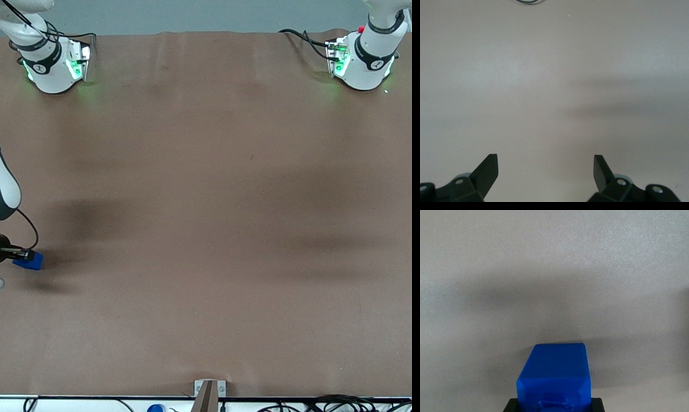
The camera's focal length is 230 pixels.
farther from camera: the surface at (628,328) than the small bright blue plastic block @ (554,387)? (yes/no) yes
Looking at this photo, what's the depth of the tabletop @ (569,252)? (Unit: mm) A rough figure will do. 192 millimetres
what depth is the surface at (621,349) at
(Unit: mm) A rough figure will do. 200 millimetres
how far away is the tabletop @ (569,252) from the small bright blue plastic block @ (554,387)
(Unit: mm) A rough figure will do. 110 millimetres
